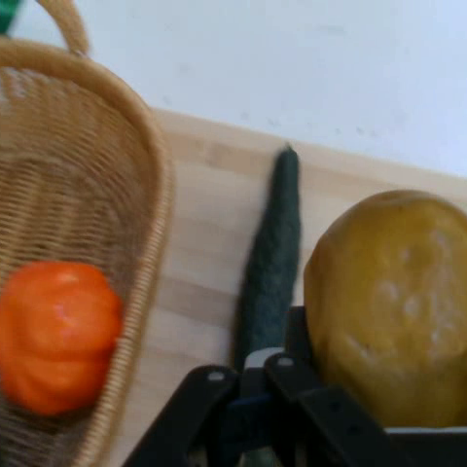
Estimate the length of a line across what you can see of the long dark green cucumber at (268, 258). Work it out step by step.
Actual size ≈ 3.1 cm
Opposite edges: (249, 255), (298, 265)
Apparent size = √((298 − 249)² + (265 − 255)²) = 50 px
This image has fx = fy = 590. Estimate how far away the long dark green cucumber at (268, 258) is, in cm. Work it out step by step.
Distance = focal length × actual size ÷ apparent size = 590 × 3.1 ÷ 50 = 36.6 cm
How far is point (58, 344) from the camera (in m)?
0.296
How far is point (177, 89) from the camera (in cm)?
49.0
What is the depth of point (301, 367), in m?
0.132
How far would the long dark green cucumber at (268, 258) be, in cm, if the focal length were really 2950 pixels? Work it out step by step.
Distance = focal length × actual size ÷ apparent size = 2950 × 3.1 ÷ 50 = 182.9 cm
